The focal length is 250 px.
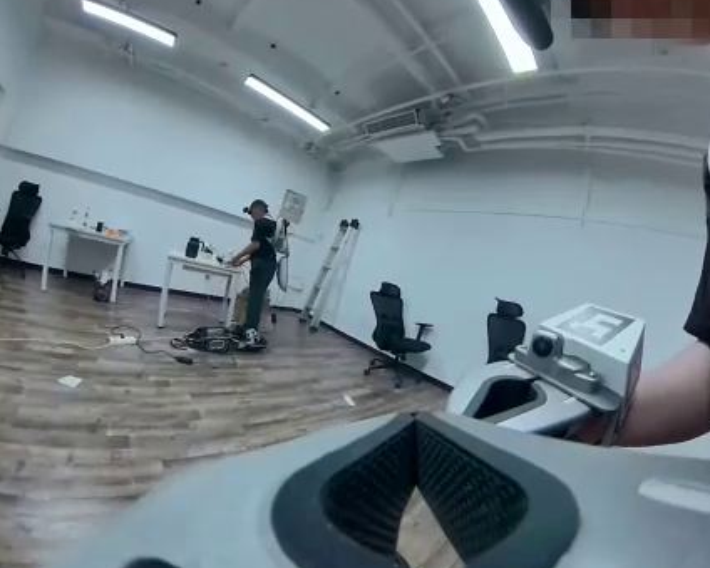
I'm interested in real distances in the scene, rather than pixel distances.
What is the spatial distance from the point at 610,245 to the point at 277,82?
473.7cm

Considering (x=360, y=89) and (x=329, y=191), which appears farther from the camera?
(x=329, y=191)

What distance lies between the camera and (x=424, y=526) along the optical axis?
0.867m

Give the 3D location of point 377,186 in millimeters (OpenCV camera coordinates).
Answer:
(363, -1728, 4325)

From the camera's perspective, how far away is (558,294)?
77.24 inches

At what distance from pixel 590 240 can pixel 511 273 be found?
894mm

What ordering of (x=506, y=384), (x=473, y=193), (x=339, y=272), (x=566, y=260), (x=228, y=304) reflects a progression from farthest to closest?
(x=339, y=272) > (x=228, y=304) > (x=473, y=193) > (x=566, y=260) > (x=506, y=384)

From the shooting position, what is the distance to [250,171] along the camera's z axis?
4.364 metres

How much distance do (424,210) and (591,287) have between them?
2.372 meters

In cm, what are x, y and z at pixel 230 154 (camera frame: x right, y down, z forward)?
(-223.0, -221.9, 407.6)

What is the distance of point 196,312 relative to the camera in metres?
3.557

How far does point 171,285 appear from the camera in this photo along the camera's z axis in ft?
13.300

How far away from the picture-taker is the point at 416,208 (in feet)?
11.700

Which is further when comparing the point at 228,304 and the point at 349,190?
the point at 349,190

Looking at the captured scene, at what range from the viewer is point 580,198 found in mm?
1894

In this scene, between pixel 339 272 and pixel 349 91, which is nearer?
pixel 349 91

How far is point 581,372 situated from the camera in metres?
0.132

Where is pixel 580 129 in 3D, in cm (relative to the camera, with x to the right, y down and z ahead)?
(187.3, -140.0, 145.3)

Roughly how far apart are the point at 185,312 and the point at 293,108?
3128 mm

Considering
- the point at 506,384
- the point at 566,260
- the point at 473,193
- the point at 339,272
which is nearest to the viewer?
the point at 506,384

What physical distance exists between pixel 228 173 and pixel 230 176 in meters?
0.065

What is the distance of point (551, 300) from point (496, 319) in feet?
2.190

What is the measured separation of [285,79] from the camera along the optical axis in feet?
10.307
